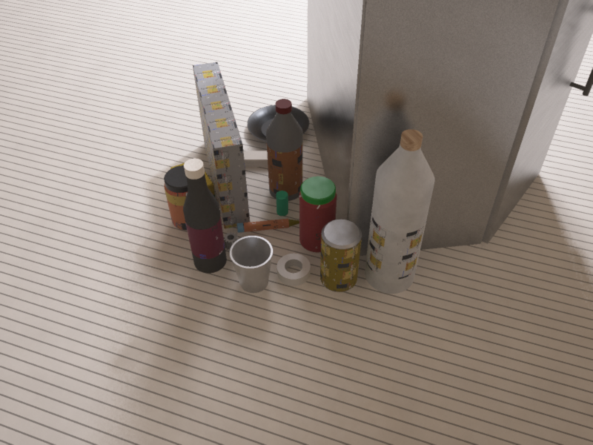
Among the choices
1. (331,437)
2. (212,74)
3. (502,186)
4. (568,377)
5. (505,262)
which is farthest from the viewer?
(212,74)

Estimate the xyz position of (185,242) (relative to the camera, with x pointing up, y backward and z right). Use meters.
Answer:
(-0.037, -1.127, -0.209)

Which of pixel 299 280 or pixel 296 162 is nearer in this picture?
pixel 299 280

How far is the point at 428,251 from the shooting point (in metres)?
1.106

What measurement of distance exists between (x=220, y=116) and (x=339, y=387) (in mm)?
511

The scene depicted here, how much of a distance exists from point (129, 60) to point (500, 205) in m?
1.039

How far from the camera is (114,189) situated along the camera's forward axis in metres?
1.229

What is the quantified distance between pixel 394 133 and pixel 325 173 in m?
0.351

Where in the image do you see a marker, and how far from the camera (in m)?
(266, 225), 1.134 m

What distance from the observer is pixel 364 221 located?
1.033m

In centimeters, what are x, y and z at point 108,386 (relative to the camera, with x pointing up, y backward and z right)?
(-25.2, -92.1, -29.0)

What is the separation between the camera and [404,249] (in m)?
0.955

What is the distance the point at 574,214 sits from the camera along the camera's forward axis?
3.831 feet

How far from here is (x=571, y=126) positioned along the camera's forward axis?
53.64 inches

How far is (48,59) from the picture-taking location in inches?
62.23

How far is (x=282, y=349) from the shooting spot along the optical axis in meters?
0.963

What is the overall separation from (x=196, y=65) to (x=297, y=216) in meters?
0.362

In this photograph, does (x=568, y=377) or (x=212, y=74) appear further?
(x=212, y=74)
